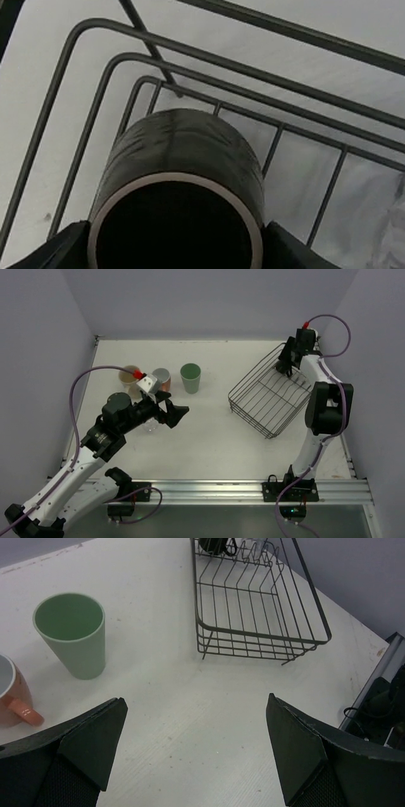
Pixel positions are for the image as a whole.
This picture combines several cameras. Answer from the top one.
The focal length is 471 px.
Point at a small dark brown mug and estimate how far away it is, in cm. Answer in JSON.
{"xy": [176, 244], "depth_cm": 13.5}
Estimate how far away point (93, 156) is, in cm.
25.4
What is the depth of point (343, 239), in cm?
23.0
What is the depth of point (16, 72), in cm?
25.9
